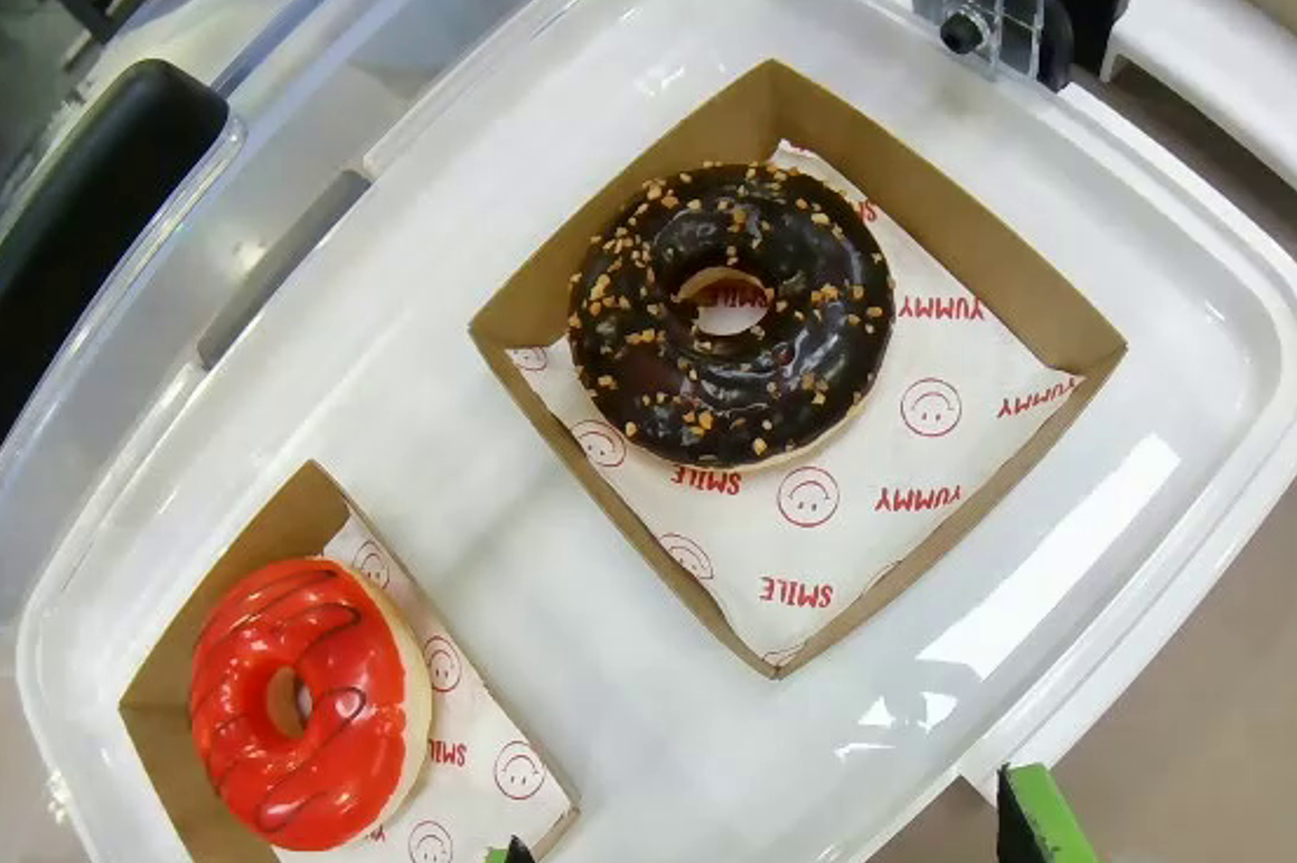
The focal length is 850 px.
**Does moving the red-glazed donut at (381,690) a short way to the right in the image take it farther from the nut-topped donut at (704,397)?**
no

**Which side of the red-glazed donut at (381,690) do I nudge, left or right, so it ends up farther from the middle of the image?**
right

